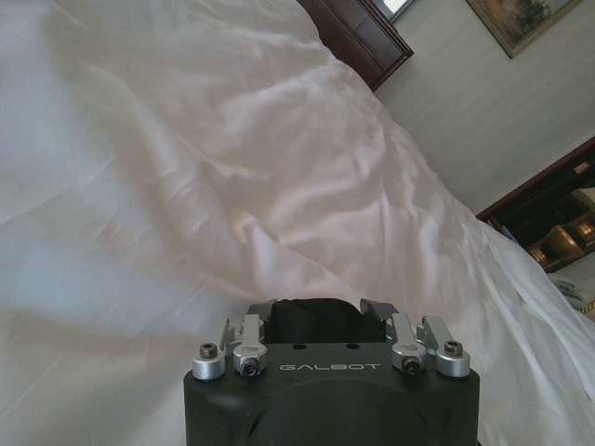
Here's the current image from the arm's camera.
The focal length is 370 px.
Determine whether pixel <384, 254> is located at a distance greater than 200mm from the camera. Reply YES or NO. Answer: YES
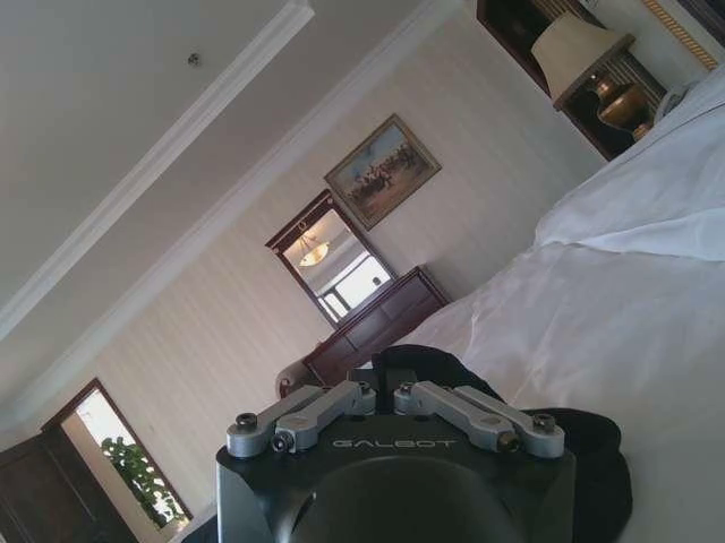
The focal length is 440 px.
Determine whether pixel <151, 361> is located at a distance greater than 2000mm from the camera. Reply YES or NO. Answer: YES
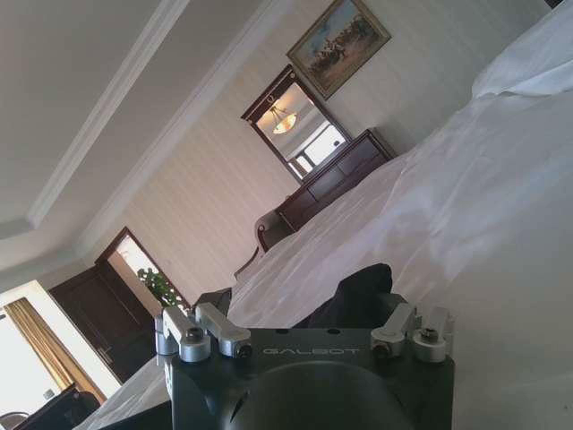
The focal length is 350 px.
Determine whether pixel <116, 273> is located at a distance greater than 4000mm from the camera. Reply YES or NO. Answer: YES
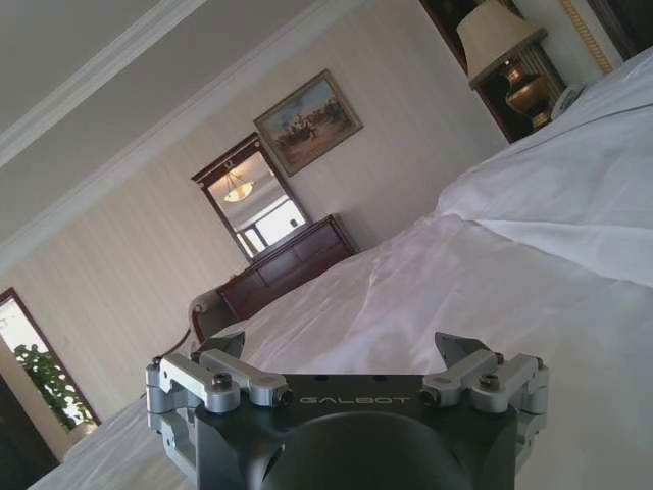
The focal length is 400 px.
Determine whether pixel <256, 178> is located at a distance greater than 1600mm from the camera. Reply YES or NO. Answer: YES
